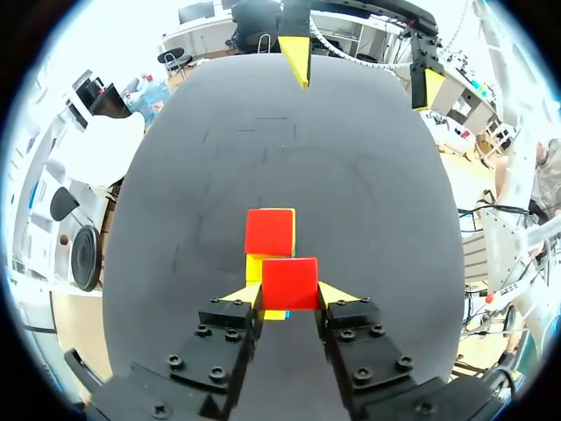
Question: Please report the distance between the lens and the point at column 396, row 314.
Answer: 0.203 metres

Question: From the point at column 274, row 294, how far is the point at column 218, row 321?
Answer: 0.036 metres

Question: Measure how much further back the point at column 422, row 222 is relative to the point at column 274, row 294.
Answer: 0.156 metres

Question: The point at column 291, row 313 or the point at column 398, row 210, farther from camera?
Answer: the point at column 398, row 210

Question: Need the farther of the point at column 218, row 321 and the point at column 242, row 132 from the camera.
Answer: the point at column 242, row 132

